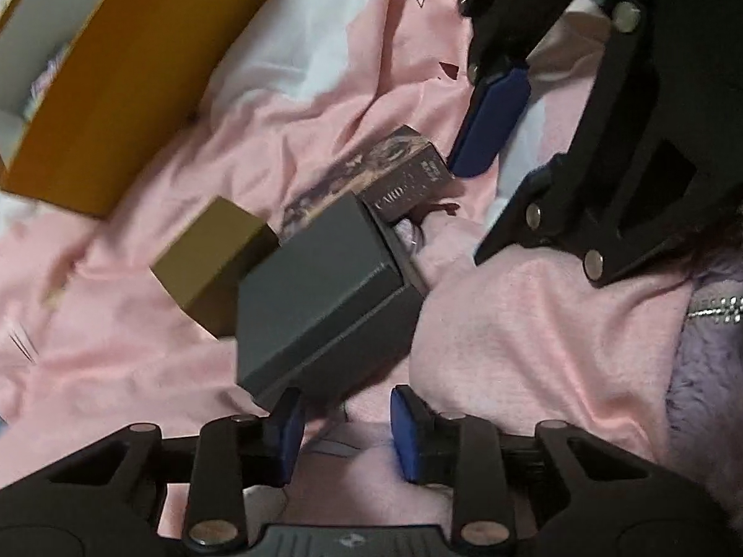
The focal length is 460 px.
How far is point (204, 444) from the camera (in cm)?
8.8
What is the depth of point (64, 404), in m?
0.23
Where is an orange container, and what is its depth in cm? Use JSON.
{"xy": [151, 43], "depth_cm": 24.1}
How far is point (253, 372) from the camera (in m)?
0.17
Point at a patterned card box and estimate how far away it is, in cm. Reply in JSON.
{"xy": [399, 179], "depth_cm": 21.0}
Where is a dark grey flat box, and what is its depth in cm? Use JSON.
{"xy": [324, 290], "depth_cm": 16.8}
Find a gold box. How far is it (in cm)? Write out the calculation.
Position in the image: (213, 259)
Edge pixels: (182, 310), (264, 221)
Span in pixels = sqrt((264 - 182)**2 + (310 - 221)**2) = 121 px
Actual span ~ 5.9 cm
Distance from the camera = focal length * actual span / span in pixels = 460 * 5.9 / 121 = 22.4 cm
